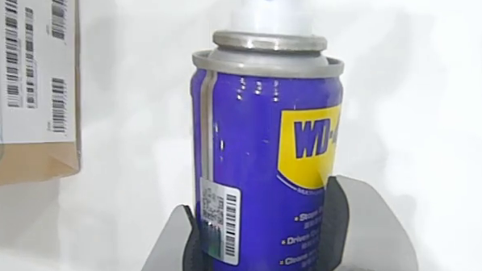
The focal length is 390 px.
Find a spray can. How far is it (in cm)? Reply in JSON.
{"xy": [264, 91], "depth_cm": 9.2}
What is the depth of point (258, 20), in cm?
9.3
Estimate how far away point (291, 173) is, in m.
0.102
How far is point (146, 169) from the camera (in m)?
0.254
